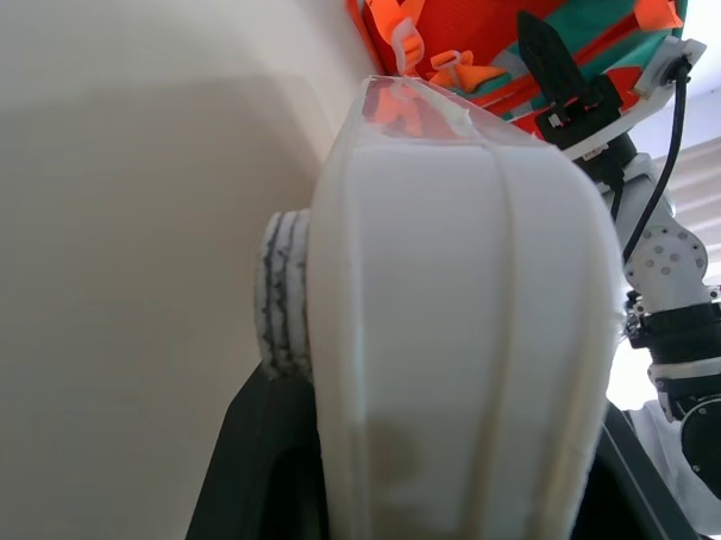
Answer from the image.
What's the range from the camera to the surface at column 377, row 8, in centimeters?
The range from the camera to the surface at column 377, row 8 is 33.7 cm.

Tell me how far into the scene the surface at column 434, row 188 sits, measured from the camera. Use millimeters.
Measured from the camera, the surface at column 434, row 188 is 57 mm away.

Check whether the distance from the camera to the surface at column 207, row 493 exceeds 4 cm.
yes

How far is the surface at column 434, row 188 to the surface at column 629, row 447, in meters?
Between the surface at column 434, row 188 and the surface at column 629, row 447, the distance is 0.048 m.

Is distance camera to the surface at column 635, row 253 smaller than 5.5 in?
no

